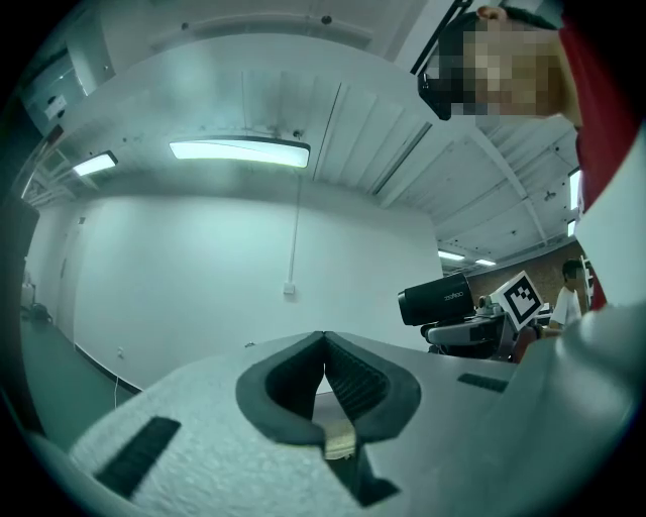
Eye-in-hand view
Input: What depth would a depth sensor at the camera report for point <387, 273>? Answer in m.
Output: 1.58 m
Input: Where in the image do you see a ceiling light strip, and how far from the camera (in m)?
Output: <239, 151>, 0.97 m
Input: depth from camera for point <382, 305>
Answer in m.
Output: 1.45 m
